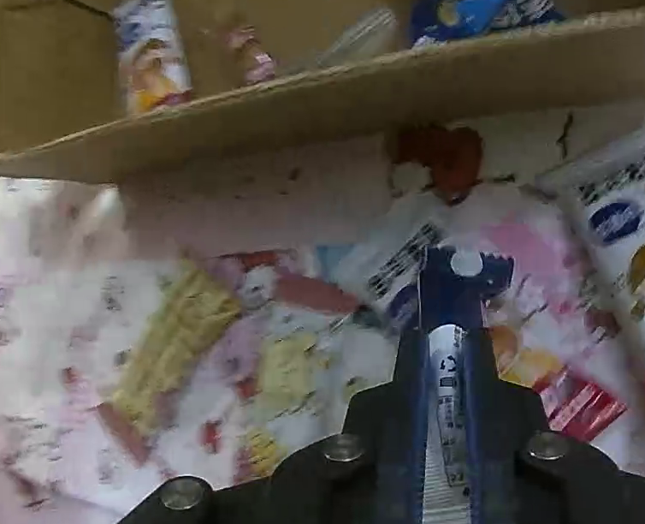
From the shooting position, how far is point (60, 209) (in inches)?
11.19

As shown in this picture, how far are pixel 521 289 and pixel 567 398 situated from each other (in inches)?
1.65

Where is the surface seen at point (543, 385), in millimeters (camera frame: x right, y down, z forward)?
(64, 38, 145)

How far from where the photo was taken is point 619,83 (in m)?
0.138

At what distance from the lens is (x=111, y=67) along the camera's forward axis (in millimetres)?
269

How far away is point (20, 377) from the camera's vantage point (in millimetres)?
276

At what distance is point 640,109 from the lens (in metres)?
0.162

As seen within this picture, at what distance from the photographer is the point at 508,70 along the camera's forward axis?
119 millimetres

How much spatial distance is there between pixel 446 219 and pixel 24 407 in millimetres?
262

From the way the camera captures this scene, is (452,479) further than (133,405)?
No

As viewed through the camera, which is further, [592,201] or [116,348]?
[116,348]

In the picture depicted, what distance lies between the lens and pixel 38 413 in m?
0.262

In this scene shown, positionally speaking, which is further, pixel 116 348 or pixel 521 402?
pixel 116 348

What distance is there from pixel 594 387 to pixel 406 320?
2.54 inches

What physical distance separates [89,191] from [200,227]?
92 mm

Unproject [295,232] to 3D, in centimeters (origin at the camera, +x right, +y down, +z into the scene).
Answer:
(-1.1, -1.2, 21.4)

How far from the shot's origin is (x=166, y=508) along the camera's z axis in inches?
2.85

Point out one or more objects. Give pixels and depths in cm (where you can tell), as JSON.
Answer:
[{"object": "slim blue-and-white snack packet", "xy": [446, 438], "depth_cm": 10.3}, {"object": "open cardboard box", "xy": [331, 129]}, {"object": "white wrapper", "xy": [150, 57], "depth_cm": 24.3}, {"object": "small pink sweet", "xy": [248, 53], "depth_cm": 22.8}]
